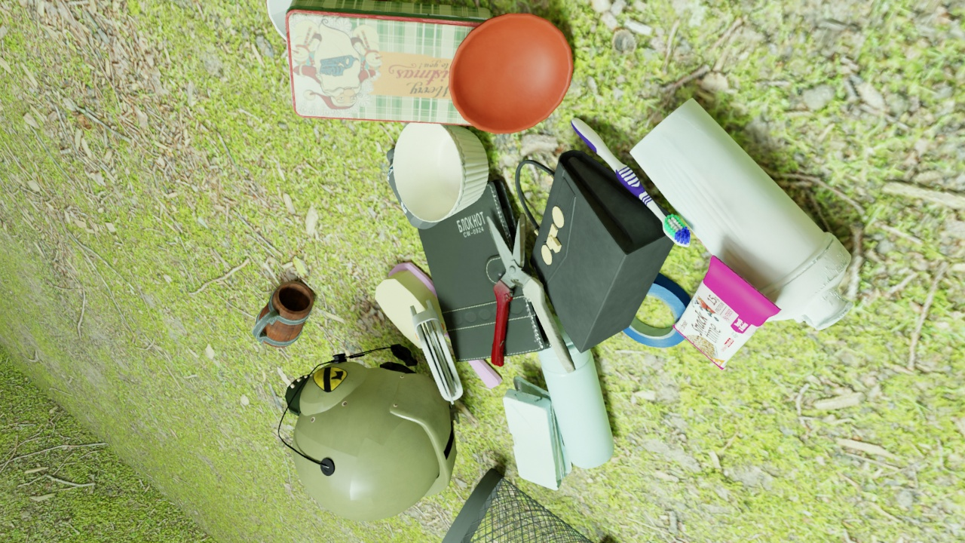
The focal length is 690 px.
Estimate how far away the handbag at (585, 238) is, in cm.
73.4
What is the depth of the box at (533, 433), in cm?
97.5
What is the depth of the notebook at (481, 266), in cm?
85.4
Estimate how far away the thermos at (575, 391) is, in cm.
88.4
